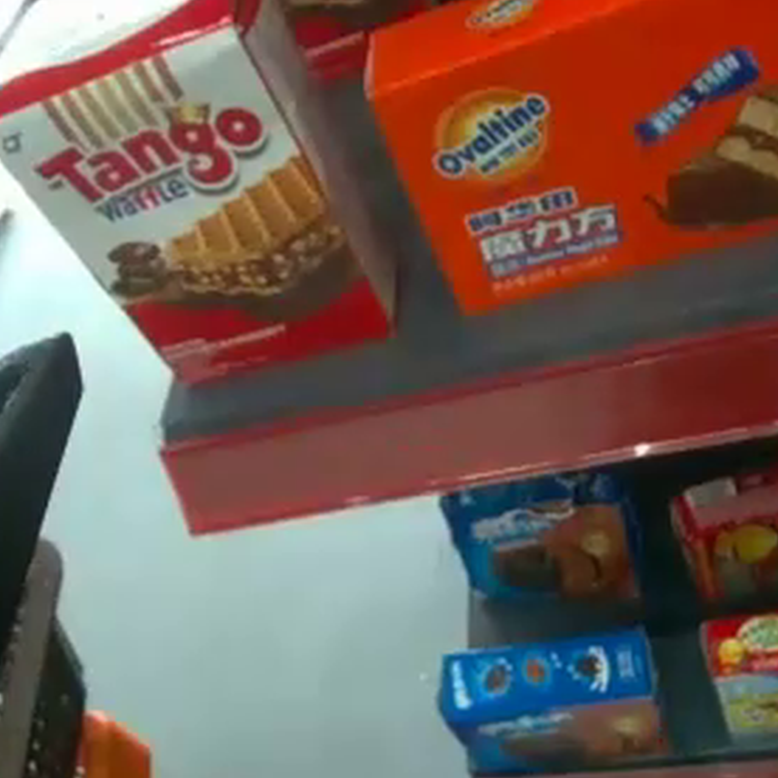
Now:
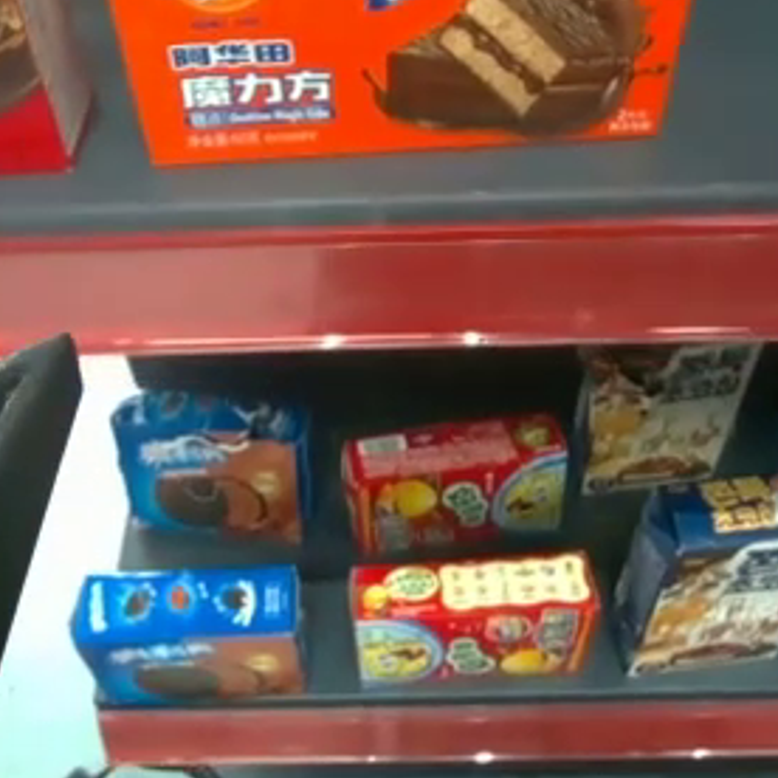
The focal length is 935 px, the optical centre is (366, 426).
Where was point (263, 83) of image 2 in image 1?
[552, 226]
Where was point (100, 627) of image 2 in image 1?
[464, 703]
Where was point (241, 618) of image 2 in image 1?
[597, 685]
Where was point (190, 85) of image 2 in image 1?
[487, 244]
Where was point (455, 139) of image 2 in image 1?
[745, 232]
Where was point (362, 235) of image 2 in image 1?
[669, 346]
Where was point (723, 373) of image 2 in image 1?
out of view
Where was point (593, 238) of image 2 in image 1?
out of view
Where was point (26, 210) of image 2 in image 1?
[364, 375]
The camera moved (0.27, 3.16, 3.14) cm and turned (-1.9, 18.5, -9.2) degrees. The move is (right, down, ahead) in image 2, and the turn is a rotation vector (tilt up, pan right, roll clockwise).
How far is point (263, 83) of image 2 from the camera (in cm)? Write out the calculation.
Same point in image 1: (552, 226)
Lens distortion: small
Corrected for the turn = (552, 226) rotated by (1.9, -18.5, 9.2) degrees = (280, 205)
Shift in y = 205 − 83 = 122 px
Pixels from centre = 205 − 426 = -221 px
Depth = (focal length × move down − pixels from centre × move ahead) ÷ shift = (935 × 3.16 − (-221) × 3.14) ÷ 122 = (2954.6 − (-693.94)) ÷ 122 = 3648.54 ÷ 122 = 29.9 cm
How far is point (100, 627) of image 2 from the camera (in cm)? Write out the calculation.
Same point in image 1: (464, 703)
Lens distortion: small
Corrected for the turn = (464, 703) rotated by (1.9, -18.5, 9.2) degrees = (116, 664)
Shift in y = 664 − 627 = 37 px
Pixels from centre = 664 − 426 = 238 px
Depth = (focal length × move down − pixels from centre × move ahead) ÷ shift = (935 × 3.16 − 238 × 3.14) ÷ 37 = (2954.6 − 747.32) ÷ 37 = 2207.28 ÷ 37 = 59.7 cm
